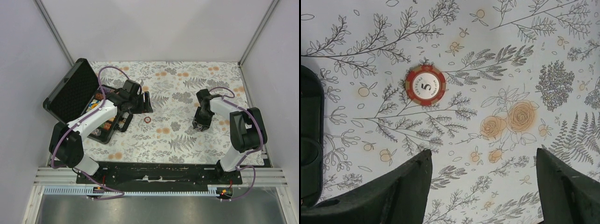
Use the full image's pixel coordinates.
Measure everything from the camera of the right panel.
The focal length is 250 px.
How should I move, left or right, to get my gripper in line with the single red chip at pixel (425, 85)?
Left!
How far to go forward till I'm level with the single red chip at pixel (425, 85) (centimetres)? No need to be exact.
The single red chip at pixel (425, 85) is 11 cm ahead.
